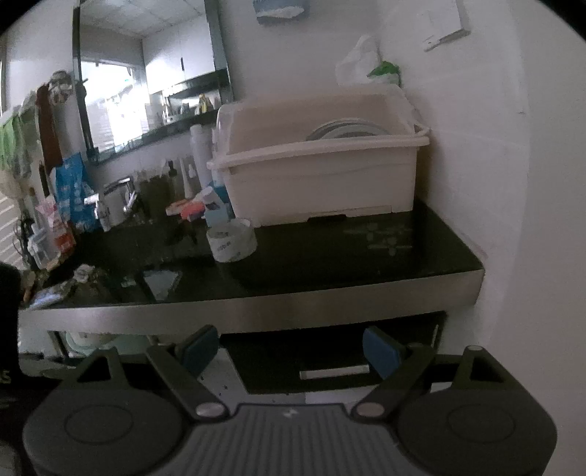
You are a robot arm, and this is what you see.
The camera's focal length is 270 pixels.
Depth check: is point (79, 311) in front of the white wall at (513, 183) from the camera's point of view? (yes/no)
No

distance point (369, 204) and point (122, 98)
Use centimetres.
84.6

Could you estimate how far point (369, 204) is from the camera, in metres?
0.491

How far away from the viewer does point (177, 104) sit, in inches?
25.9

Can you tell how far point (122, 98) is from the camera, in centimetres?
65.2

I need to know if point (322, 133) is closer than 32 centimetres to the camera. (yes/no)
No

